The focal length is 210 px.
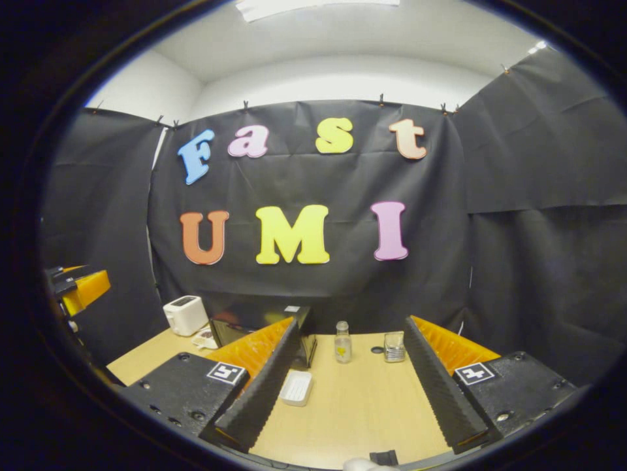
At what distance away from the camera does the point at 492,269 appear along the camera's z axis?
0.635 meters

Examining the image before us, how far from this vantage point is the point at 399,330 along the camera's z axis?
860mm

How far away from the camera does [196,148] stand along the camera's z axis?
3.219ft

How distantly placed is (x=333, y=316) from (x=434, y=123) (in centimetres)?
131.1

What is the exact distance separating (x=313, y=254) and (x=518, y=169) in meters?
0.978

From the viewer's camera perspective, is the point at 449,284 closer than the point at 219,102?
Yes

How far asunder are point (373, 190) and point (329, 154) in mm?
304

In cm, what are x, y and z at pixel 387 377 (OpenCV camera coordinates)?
(20.8, 50.3, 48.0)

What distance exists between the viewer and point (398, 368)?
0.512m

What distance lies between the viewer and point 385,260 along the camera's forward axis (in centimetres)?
89.8

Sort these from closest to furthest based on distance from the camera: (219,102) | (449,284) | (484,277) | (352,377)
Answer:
(352,377), (484,277), (449,284), (219,102)

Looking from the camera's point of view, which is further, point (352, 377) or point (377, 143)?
point (377, 143)

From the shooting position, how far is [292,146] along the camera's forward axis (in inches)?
39.27

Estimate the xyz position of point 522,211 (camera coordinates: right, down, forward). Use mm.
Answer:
(731, -108, 455)

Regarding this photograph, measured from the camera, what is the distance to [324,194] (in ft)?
3.172

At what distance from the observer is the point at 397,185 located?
91.4cm

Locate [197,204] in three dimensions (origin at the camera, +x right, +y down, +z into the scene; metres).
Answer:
(-0.608, -0.181, 0.955)

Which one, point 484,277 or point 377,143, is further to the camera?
point 377,143

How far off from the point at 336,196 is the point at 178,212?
829 millimetres

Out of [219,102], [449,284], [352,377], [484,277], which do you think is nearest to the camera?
[352,377]

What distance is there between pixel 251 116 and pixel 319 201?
760 millimetres

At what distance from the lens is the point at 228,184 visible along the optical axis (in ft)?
3.268

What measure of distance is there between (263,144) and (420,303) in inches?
47.81
